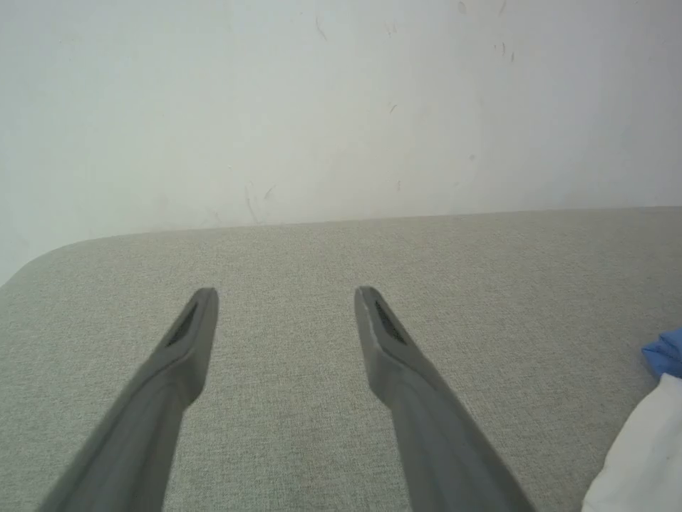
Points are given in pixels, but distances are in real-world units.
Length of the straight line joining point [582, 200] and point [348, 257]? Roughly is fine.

That's roughly 0.60 m.

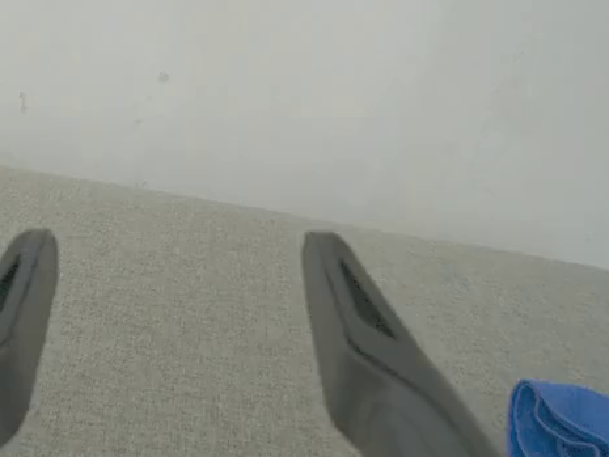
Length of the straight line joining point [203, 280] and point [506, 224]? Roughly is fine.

That's roughly 0.40 m.

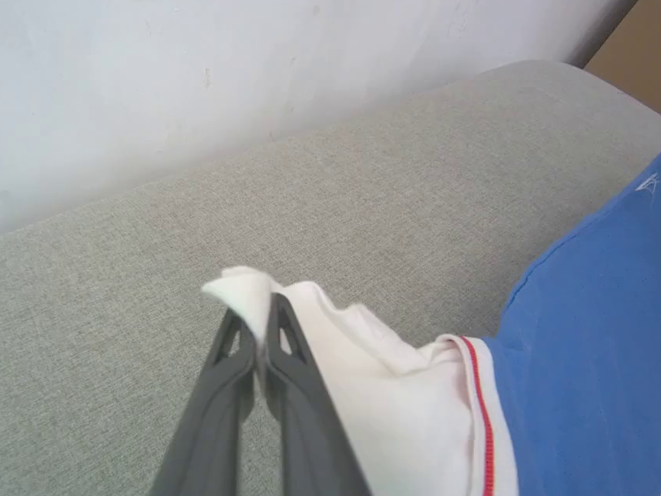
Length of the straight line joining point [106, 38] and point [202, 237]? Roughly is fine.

That's roughly 0.18 m.

